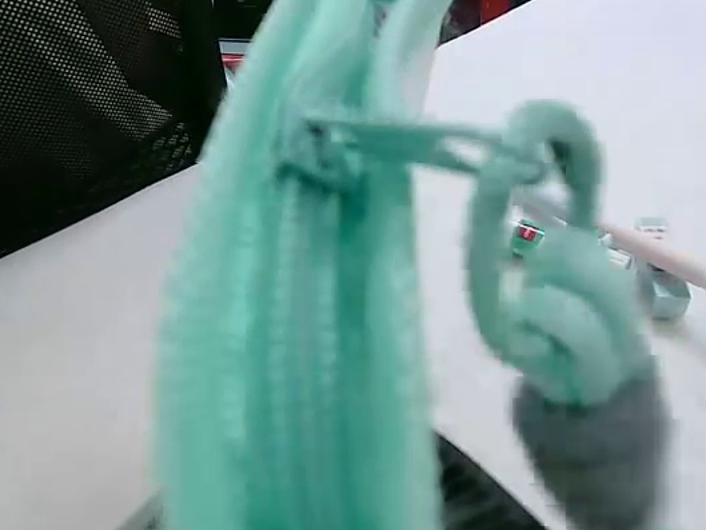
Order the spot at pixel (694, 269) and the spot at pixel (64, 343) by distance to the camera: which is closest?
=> spot at pixel (694, 269)
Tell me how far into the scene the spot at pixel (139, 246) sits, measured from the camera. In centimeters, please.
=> 36.3
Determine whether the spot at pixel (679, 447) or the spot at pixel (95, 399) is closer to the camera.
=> spot at pixel (679, 447)
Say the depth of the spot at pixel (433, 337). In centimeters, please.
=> 27.9
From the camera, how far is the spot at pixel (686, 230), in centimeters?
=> 28.8
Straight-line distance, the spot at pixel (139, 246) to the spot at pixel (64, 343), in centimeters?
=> 7.0
